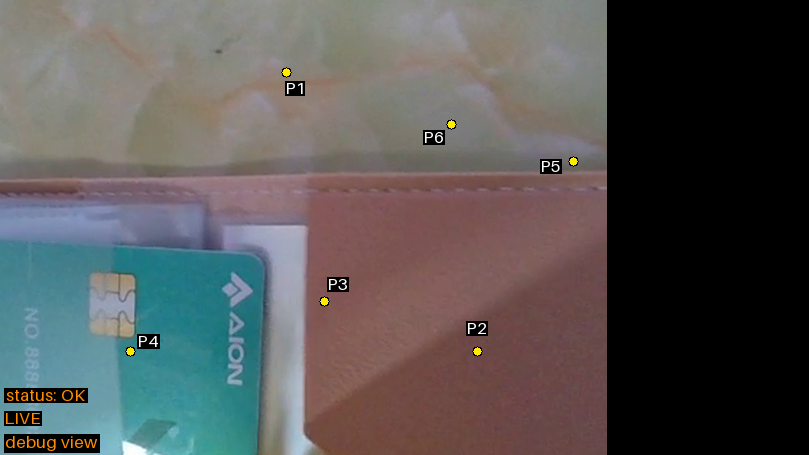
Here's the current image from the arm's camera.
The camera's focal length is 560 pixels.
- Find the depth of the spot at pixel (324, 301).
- 9.4 cm
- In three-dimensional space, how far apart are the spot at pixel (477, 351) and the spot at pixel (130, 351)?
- 5.9 cm
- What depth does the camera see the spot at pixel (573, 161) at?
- 8.6 cm
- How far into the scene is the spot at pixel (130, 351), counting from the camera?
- 9.9 cm
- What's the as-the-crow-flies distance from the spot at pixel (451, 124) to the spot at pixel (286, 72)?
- 2.8 cm
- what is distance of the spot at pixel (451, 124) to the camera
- 9.0 cm
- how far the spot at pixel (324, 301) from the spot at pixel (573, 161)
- 4.2 cm
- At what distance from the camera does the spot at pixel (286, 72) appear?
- 9.6 cm
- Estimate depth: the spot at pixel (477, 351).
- 8.9 cm
